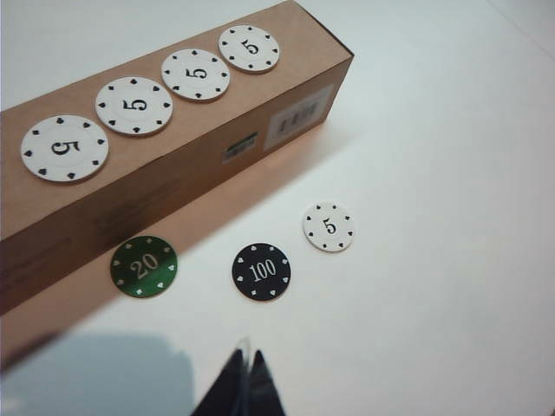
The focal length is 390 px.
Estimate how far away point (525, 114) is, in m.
0.385
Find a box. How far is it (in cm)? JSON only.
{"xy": [165, 165], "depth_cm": 21.1}
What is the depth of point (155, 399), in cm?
21.3
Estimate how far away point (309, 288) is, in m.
0.259
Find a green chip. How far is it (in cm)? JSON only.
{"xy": [145, 265], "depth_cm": 24.1}
